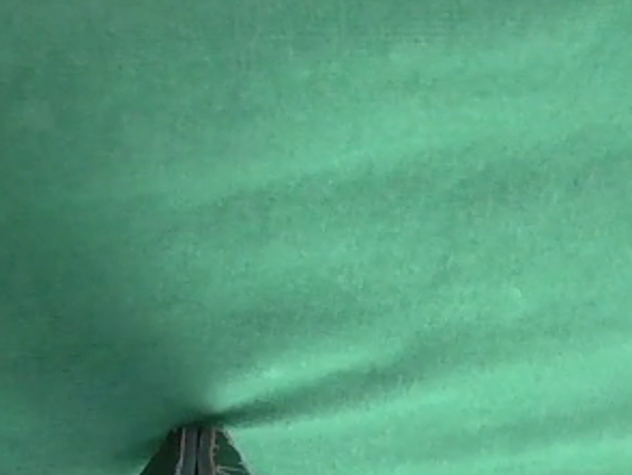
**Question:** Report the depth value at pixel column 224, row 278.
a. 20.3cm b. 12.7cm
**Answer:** b.

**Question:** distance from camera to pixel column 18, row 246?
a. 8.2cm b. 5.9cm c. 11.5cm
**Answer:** c.

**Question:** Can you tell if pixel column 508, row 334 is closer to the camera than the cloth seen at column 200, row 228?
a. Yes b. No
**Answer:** b.

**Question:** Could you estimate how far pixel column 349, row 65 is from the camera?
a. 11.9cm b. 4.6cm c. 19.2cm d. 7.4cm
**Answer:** a.

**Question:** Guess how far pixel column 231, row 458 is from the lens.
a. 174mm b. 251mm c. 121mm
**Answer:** c.

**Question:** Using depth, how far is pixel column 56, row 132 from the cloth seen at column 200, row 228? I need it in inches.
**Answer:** 1.0in.

